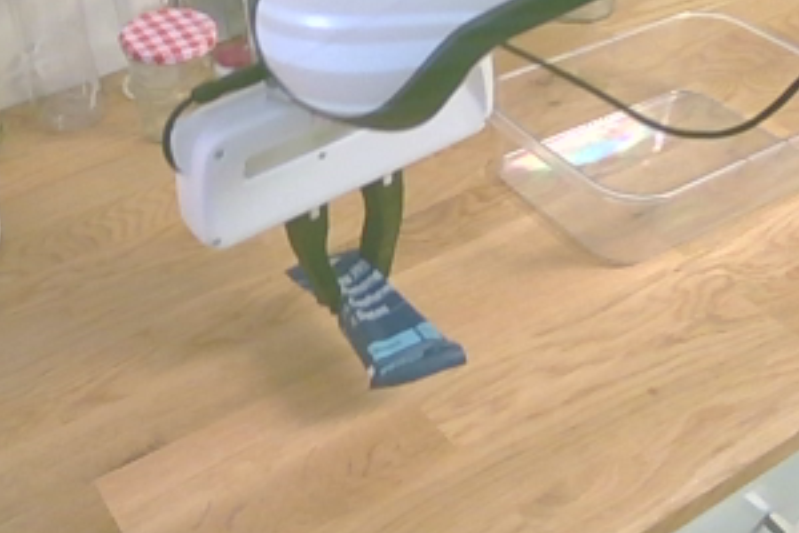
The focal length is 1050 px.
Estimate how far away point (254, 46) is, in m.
0.558
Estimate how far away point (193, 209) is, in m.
0.576
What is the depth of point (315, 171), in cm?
59.3
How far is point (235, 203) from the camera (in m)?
0.576
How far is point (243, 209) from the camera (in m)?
0.580
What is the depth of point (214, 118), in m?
0.559
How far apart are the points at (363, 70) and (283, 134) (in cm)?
17.4
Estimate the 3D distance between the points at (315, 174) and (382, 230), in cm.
8.2
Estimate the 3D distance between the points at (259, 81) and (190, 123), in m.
0.044
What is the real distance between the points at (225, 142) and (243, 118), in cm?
2.0
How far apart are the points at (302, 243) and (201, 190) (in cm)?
9.8
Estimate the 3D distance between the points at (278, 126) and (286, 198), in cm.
4.8
